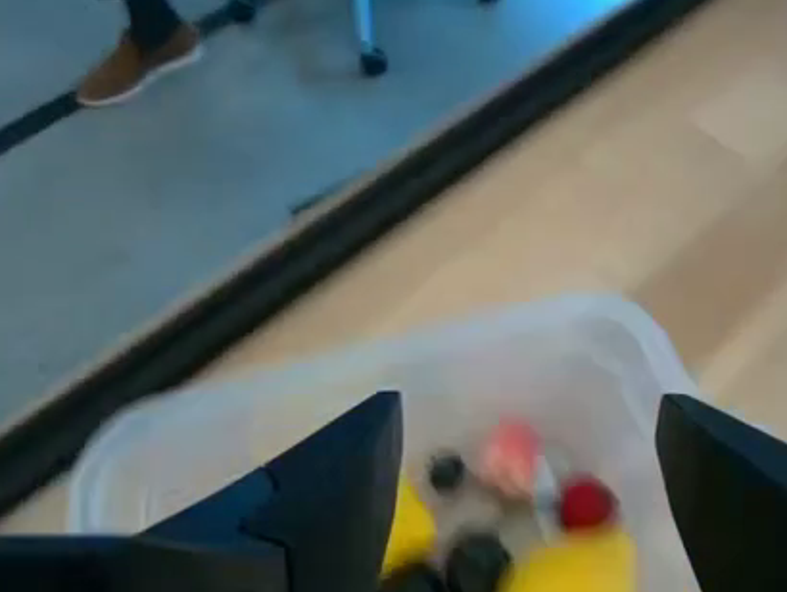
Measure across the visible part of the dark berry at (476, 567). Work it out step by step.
True size ≈ 1.9 cm
Endpoints: (448, 555), (499, 578)
Apparent size = sqrt((499 - 448)^2 + (578 - 555)^2) = 56 px
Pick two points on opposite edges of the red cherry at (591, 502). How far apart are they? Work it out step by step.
True size ≈ 2.2 cm
Endpoints: (559, 502), (615, 502)
Apparent size = 615 - 559 = 56 px
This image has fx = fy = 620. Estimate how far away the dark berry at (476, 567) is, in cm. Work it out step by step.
Distance from the camera = focal length * true size / apparent size = 620 * 1.9 / 56 = 21.0 cm
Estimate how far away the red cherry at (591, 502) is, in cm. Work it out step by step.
Distance from the camera = focal length * true size / apparent size = 620 * 2.2 / 56 = 24.4 cm
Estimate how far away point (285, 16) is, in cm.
148.6
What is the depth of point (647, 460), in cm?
26.3
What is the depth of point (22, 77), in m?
1.399
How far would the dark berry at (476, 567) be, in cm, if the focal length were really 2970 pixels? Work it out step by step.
Distance from the camera = focal length * true size / apparent size = 2970 * 1.9 / 56 = 100.8 cm
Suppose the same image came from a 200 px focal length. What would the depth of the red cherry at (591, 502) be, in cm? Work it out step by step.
Distance from the camera = focal length * true size / apparent size = 200 * 2.2 / 56 = 7.9 cm
